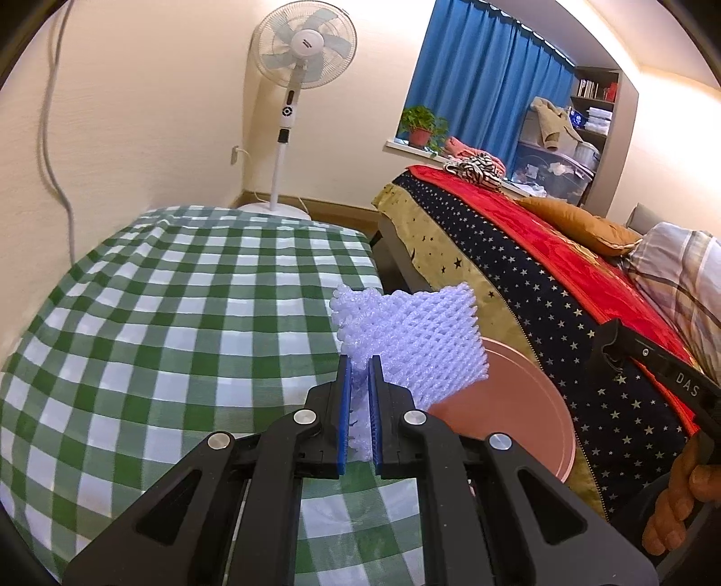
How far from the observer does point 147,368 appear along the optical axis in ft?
0.64

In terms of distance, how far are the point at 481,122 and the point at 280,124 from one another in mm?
1746

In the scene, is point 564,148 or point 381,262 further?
point 564,148

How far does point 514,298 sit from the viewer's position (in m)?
0.42

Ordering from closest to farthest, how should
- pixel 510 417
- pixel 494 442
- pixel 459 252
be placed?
pixel 494 442, pixel 510 417, pixel 459 252

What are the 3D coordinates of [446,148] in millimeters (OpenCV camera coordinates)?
(637, -1081, 1779)

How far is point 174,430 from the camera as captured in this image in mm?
165

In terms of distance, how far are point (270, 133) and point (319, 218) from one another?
0.56 m

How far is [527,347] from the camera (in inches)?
14.86

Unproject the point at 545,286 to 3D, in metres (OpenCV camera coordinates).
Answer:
(0.290, -0.012, 0.364)

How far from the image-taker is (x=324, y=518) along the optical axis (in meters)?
0.14

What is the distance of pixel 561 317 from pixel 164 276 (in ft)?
1.84

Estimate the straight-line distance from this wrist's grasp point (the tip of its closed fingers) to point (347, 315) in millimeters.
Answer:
30

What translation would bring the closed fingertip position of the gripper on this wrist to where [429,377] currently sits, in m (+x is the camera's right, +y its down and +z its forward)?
(0.039, 0.012, 0.017)

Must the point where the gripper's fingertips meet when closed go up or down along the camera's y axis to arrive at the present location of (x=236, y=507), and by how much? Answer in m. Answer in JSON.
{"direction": "down", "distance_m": 0.021}

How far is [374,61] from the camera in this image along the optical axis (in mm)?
1077

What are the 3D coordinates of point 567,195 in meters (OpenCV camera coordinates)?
(1.731, -0.828, 1.736)

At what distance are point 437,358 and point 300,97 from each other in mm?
1480

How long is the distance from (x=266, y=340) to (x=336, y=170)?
4.505ft

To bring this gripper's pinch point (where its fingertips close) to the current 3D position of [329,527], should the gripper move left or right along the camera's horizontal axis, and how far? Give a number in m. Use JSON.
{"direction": "left", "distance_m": 0.021}

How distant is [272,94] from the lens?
1.12m

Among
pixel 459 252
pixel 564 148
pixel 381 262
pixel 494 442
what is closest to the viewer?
pixel 494 442

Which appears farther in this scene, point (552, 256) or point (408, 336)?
point (552, 256)

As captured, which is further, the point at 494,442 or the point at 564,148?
the point at 564,148

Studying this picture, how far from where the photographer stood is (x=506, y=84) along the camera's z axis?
164.2 cm

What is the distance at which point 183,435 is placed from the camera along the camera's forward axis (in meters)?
0.17

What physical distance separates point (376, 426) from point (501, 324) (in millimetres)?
437
